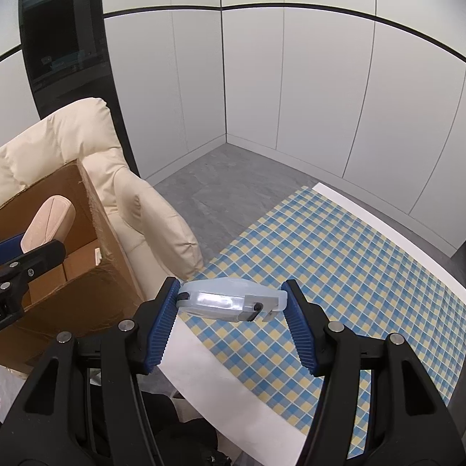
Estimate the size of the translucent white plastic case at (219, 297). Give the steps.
Physical size ~ 5.4 cm
Opposite edges: (178, 291), (285, 308)
Apparent size = sqrt((285 - 178)**2 + (308 - 291)**2) = 108 px
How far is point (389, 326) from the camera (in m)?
0.284
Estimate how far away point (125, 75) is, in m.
0.773
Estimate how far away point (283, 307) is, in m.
0.103
